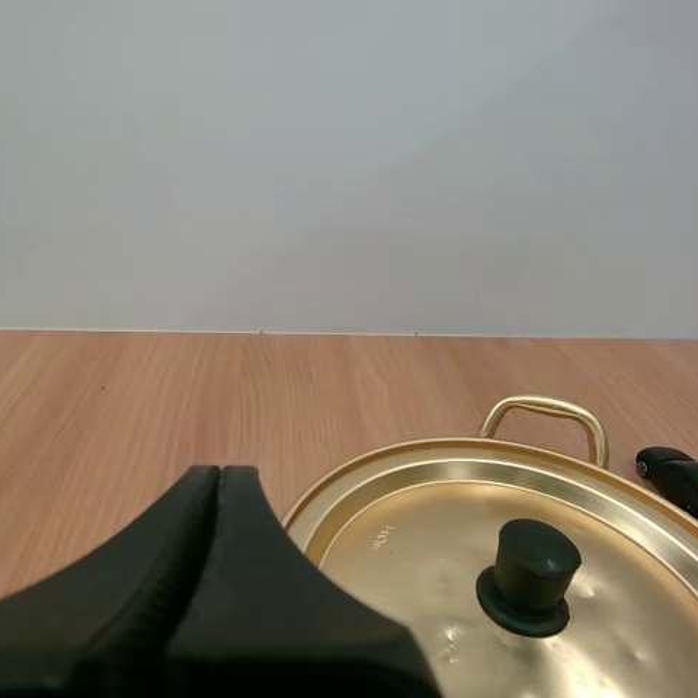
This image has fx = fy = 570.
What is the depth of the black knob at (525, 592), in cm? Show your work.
Actual span ~ 3.3 cm
Opposite edges: (509, 628), (555, 529)
Span in pixels = sqrt((555 - 509)**2 + (628 - 529)**2) = 109 px
Depth = focal length * actual span / span in pixels = 570 * 3.3 / 109 = 17.3 cm
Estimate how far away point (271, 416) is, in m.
0.396
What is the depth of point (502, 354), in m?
0.481
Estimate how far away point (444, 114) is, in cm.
42.0
